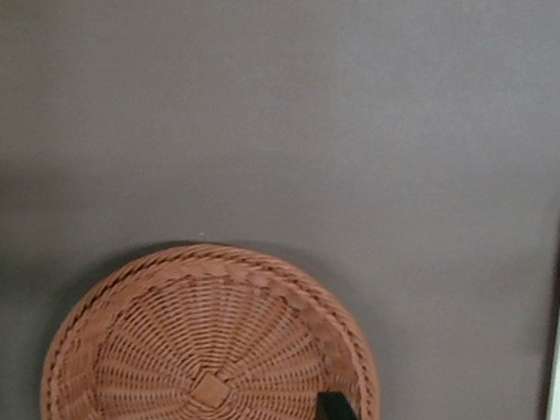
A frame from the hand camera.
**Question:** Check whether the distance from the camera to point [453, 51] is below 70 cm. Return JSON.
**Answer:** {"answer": true}

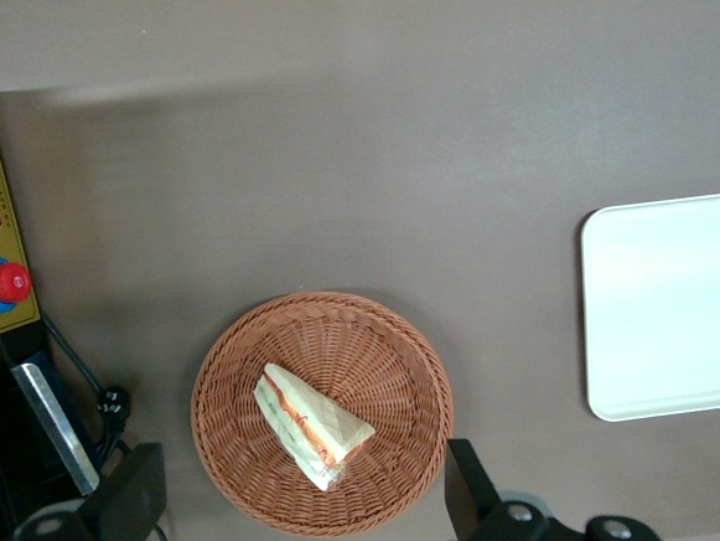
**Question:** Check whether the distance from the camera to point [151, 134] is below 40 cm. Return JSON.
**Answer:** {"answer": false}

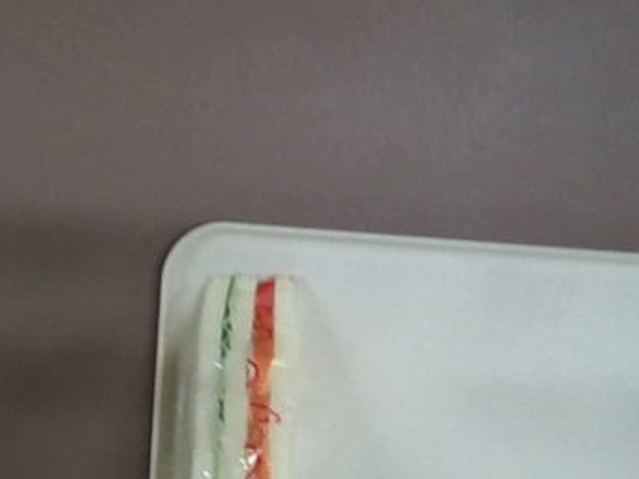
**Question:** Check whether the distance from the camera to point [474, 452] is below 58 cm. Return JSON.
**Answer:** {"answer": true}

